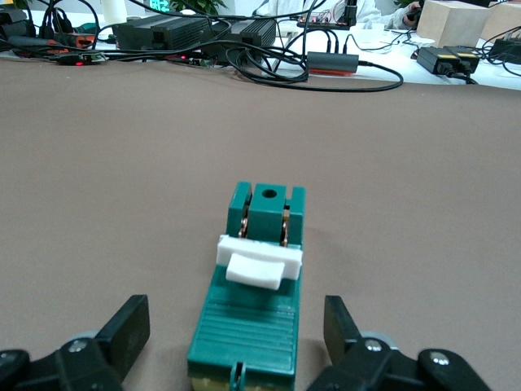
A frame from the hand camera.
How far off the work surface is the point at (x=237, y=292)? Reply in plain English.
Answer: It's 3.0 centimeters up.
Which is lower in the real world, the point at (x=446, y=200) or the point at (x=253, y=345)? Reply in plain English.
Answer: It's the point at (x=446, y=200).
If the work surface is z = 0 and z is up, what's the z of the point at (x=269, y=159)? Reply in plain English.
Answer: It's 0.0 centimeters up.
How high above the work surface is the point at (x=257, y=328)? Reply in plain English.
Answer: It's 2.9 centimeters up.
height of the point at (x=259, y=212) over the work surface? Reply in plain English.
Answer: It's 4.6 centimeters up.
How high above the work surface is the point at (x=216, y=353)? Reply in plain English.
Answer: It's 2.9 centimeters up.
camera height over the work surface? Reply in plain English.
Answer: It's 15.1 centimeters up.
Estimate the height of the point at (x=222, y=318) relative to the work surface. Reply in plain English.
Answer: Its height is 2.9 centimeters.
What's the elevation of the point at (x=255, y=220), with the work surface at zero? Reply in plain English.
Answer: It's 4.2 centimeters up.
